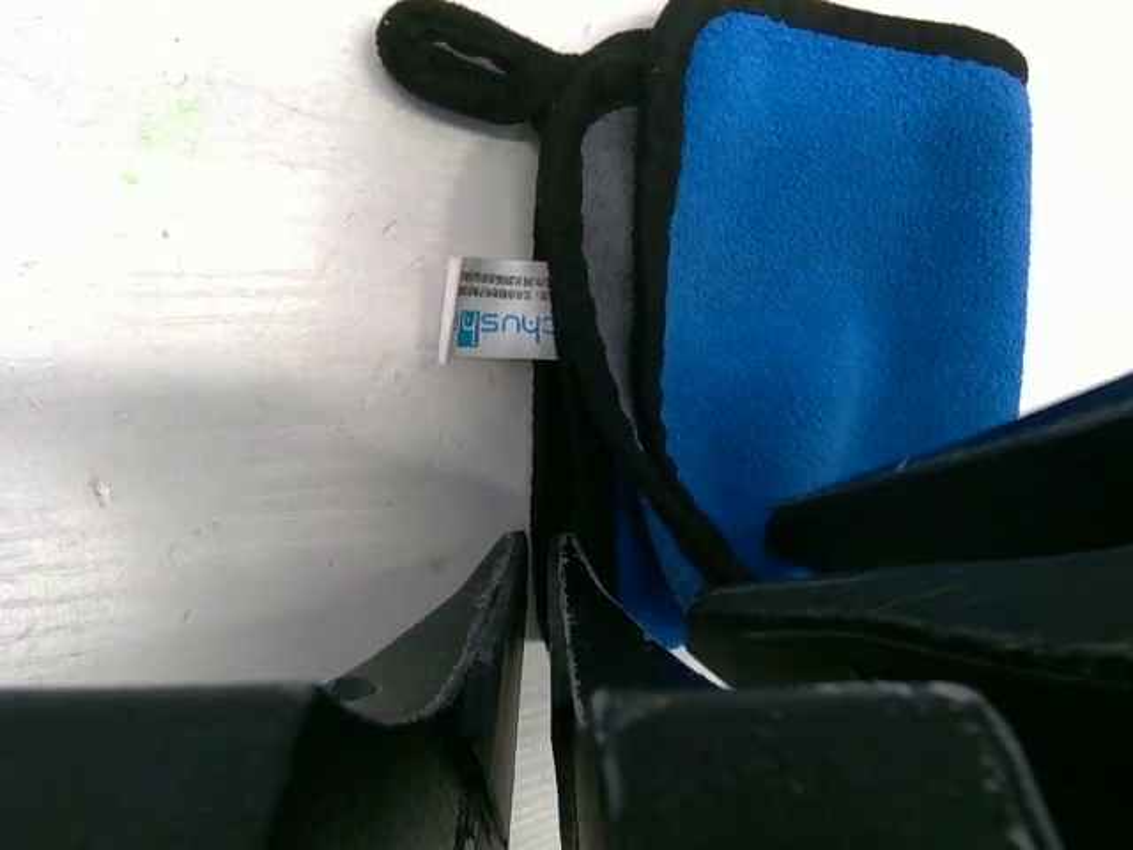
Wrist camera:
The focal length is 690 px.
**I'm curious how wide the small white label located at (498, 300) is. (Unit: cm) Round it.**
Approx. 2 cm

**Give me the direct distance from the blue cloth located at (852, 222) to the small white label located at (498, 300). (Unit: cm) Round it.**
Approx. 9 cm

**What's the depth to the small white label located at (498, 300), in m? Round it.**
Approx. 0.14 m

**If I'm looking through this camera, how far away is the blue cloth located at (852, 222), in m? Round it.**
Approx. 0.16 m

